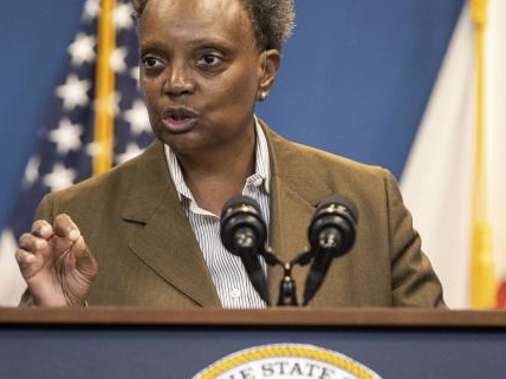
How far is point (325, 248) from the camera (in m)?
4.05
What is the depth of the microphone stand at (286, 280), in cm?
405.6
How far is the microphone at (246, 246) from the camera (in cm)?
404.7
